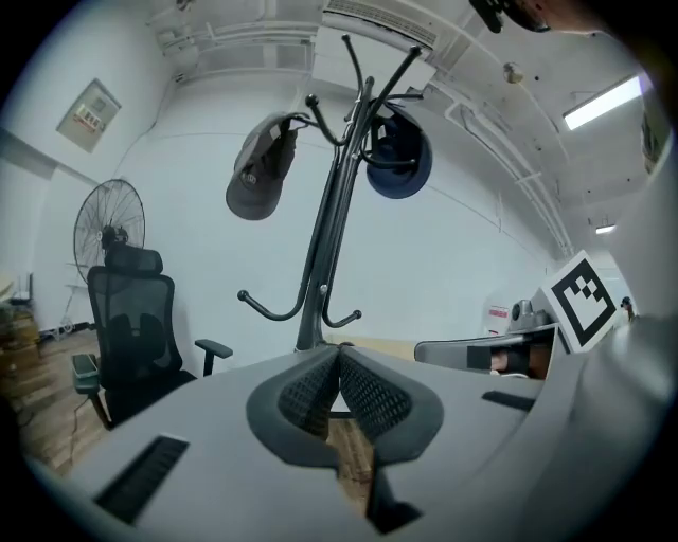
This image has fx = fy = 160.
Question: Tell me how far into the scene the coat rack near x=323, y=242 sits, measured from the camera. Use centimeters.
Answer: Around 27.5 cm.

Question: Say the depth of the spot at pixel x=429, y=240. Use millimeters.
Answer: Around 1419 mm.

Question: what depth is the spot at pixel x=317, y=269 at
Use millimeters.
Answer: Around 270 mm.

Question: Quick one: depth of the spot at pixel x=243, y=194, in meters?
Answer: Around 0.297 m.

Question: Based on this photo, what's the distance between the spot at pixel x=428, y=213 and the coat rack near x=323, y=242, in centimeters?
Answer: Around 156.5 cm.

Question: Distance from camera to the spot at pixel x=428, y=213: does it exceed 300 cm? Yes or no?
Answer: No.

